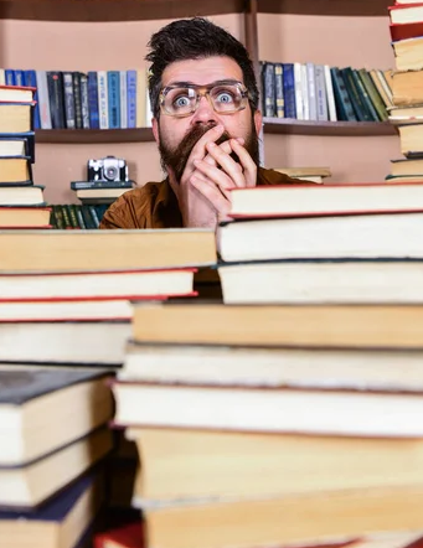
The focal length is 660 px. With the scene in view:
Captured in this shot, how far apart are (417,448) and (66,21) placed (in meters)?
2.66

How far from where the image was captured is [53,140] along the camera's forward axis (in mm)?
2649

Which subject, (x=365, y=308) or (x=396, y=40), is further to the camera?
(x=396, y=40)

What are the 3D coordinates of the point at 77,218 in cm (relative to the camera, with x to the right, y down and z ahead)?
(-50, -21, 249)

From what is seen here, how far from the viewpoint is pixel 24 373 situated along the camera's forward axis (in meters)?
0.53

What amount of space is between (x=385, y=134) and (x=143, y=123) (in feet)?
3.34

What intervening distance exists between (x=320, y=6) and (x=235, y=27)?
358mm

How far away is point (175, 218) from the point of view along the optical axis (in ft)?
5.47

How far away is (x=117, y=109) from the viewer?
98.6 inches

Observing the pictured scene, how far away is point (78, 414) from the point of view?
0.50 metres

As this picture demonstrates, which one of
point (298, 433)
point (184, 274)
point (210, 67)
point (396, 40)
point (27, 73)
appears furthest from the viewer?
point (27, 73)

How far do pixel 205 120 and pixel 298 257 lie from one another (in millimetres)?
1005

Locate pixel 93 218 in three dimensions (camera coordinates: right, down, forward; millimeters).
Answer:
(-444, -208, 2493)

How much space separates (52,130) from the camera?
2.46 meters

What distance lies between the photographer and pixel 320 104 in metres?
2.52

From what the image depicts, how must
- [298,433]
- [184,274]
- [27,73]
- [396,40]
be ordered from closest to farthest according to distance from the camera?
[298,433] < [184,274] < [396,40] < [27,73]

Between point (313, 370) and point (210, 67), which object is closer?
point (313, 370)

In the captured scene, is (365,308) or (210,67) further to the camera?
(210,67)

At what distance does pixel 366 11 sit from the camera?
270cm

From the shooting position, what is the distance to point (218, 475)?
0.44 metres

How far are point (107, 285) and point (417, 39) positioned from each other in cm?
49

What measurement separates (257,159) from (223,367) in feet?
4.37

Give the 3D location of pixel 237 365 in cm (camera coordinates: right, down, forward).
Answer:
(2, 6, 46)
